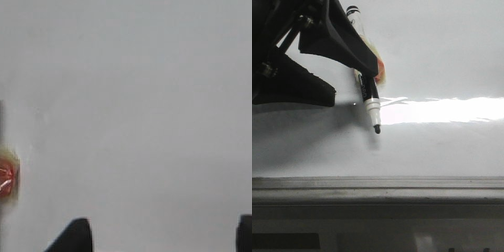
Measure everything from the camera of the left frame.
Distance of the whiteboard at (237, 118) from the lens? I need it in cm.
25.1 centimeters
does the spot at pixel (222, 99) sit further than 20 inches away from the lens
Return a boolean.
False
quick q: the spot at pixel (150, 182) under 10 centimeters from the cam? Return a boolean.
False
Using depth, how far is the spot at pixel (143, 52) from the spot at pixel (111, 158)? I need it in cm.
7.2 centimeters
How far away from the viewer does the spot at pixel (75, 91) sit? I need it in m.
0.314 meters
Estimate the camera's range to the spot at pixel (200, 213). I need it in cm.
25.6 centimeters
